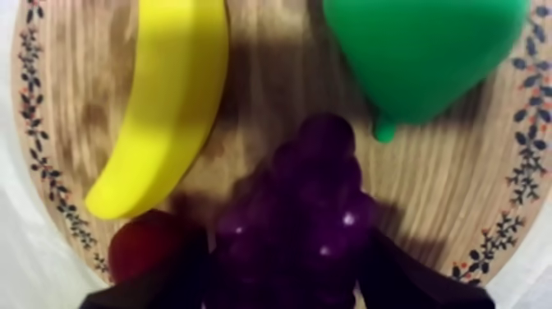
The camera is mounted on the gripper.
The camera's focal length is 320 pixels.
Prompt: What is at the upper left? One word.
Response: Banana

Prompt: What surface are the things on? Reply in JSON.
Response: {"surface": "round wood-patterned plate with a leafy border"}

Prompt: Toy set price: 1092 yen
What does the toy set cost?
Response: 1092 yen

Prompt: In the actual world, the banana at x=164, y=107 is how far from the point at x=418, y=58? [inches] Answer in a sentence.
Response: I'd say 3.7 inches.

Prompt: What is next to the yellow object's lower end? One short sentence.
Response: A round red object is next to it.

